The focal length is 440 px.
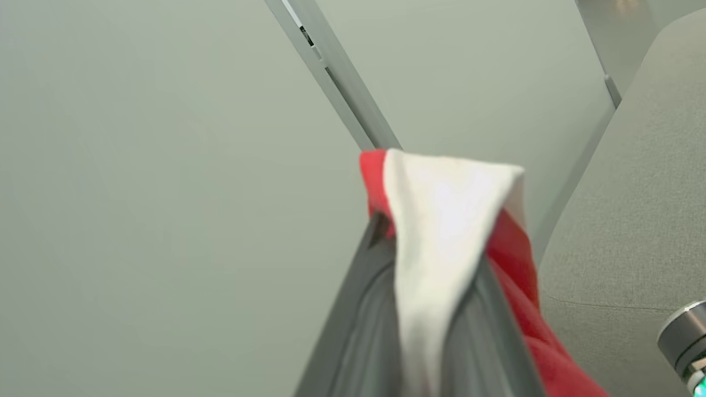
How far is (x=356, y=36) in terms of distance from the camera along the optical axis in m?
0.77

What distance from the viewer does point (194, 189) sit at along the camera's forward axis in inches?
23.64

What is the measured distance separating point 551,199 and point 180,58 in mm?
932

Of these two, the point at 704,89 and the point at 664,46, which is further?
the point at 664,46

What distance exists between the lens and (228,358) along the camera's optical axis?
61.4 centimetres

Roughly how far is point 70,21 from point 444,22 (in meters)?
0.68

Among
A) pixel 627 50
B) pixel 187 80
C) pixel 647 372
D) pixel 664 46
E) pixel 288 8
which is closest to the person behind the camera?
pixel 647 372

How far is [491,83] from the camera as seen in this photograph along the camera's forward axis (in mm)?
990

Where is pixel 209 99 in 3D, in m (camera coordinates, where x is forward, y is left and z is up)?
(0.617, 0.197, 0.139)

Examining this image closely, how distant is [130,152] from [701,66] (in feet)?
3.36

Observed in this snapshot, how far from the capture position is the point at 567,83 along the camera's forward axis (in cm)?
120.9

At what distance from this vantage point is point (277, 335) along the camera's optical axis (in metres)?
0.66

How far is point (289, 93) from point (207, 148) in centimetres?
15.7

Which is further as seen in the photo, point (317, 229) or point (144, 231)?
point (317, 229)

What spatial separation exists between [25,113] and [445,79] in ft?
2.32

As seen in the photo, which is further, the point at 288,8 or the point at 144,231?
the point at 288,8

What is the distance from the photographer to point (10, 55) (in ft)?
1.61

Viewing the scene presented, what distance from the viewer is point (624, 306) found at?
507mm

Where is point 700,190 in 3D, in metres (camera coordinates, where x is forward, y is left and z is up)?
(0.527, -0.468, 0.009)

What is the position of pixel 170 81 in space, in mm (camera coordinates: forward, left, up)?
(588, 238, 155)

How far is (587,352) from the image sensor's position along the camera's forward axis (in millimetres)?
553

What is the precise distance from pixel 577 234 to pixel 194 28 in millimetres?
628

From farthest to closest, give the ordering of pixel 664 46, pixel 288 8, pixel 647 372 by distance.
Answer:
1. pixel 664 46
2. pixel 288 8
3. pixel 647 372
